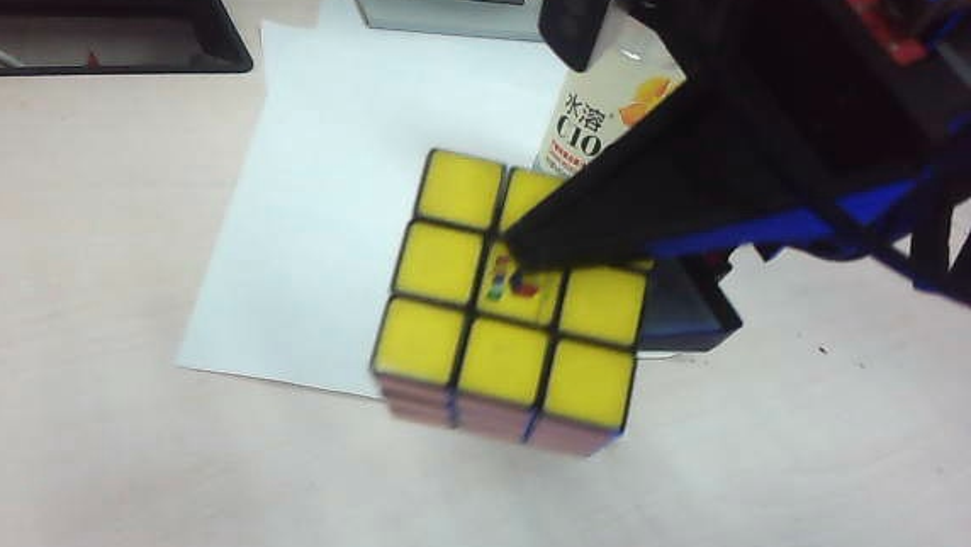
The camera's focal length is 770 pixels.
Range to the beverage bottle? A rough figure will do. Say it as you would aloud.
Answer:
sixteen inches
